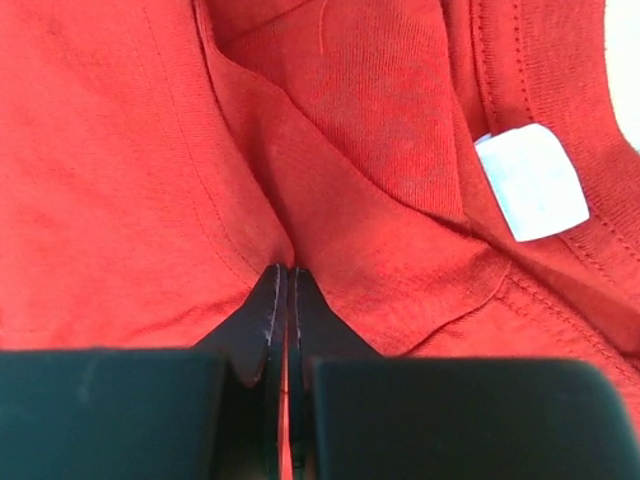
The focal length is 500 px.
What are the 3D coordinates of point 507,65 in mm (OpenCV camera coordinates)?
(43, -40, 115)

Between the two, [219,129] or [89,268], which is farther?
[89,268]

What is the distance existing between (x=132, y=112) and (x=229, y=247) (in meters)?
0.046

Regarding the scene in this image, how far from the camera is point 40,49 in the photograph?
0.120 meters

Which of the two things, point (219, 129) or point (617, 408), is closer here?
point (617, 408)

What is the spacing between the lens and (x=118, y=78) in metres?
0.123

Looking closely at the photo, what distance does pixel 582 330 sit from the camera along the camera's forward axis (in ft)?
0.465

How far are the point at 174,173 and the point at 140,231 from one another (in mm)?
24

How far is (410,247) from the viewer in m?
0.135

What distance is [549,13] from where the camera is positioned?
0.109 metres

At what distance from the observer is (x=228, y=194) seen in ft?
0.446

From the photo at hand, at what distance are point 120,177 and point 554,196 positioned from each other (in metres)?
0.112

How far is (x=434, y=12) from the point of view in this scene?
10.3cm

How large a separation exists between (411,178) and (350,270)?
0.114 feet

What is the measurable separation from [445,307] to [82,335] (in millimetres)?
125

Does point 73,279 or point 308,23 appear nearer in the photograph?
point 308,23

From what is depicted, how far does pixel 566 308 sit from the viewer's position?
5.52 inches

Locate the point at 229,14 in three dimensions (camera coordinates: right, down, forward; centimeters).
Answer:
(-2.1, -5.3, 11.5)

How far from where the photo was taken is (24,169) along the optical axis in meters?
0.138

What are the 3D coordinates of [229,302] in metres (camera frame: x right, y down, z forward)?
(-0.029, 0.020, 0.158)

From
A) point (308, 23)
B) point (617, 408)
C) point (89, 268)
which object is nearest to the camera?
point (617, 408)

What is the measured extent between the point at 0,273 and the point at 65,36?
0.092 meters

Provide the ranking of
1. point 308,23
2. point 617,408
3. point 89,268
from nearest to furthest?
point 617,408, point 308,23, point 89,268
